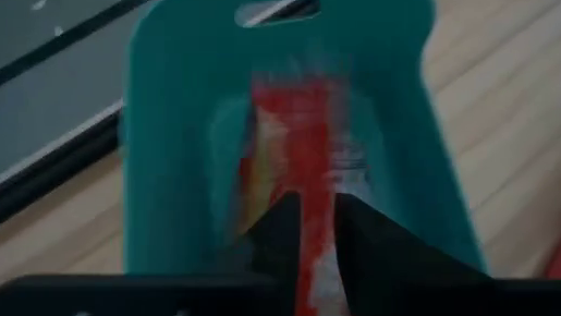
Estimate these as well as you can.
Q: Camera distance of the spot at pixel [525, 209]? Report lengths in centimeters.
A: That's 26.4 centimeters.
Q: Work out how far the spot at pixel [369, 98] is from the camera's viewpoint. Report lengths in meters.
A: The spot at pixel [369, 98] sits about 0.280 meters away.
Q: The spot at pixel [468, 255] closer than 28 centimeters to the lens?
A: Yes.
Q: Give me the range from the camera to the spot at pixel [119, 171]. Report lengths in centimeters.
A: I'd estimate 27.5 centimeters.
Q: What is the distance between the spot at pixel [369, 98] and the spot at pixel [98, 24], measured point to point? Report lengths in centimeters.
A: Roughly 144.9 centimeters.
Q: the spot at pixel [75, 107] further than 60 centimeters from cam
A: Yes.
